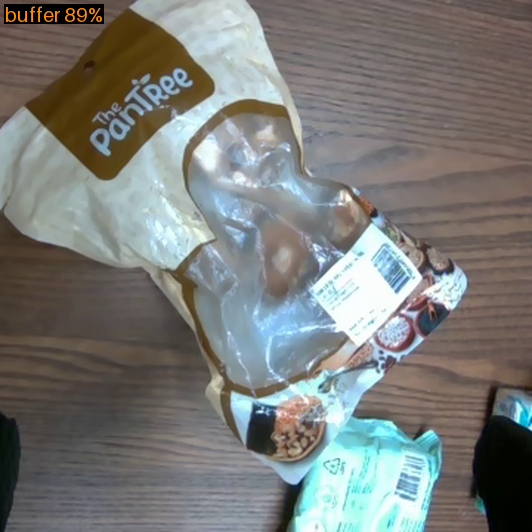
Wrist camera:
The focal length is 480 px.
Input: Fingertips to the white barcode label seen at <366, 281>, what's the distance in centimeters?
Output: 15.1 cm
